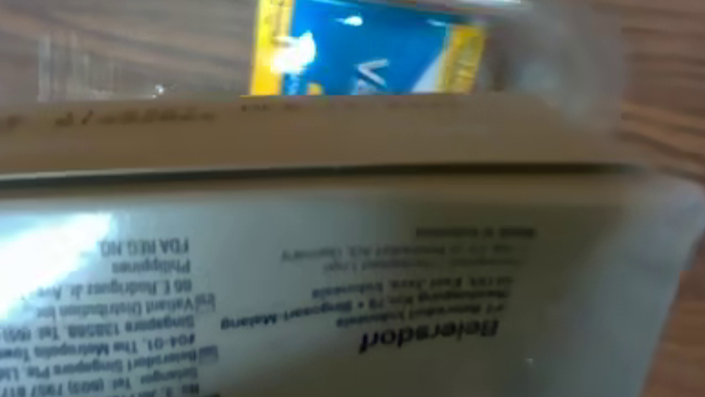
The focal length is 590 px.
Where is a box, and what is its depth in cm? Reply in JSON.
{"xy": [366, 44], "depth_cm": 21.6}
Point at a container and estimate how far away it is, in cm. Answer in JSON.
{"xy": [52, 26], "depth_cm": 27.9}
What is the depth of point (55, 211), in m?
0.050
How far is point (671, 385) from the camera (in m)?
0.272
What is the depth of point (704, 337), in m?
0.261
